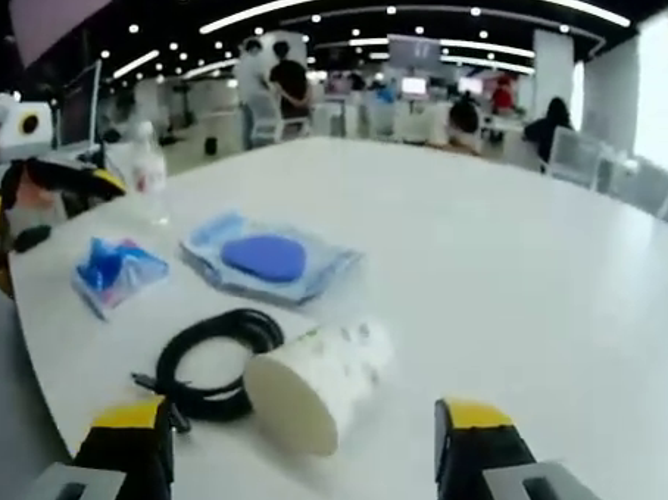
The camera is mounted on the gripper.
Give the 3D distance separating the surface at (537, 152) and the surface at (551, 283). -> Looks like 263.4 centimeters.
What's the depth of the surface at (411, 271) in this frame? -> Close to 34.7 centimeters.
Range to the surface at (551, 283)? -> Estimated at 32.3 centimeters.
What's the z-distance of the surface at (505, 199) from the camera? -> That's 59.8 centimeters.
Is the surface at (533, 381) further back in the scene than the surface at (134, 97)? -> no
the depth at the surface at (114, 72)? -> The surface at (114, 72) sits about 370.1 centimeters away.
Along the viewing direction, how far away is the surface at (537, 152)? -> 224.9 centimeters.
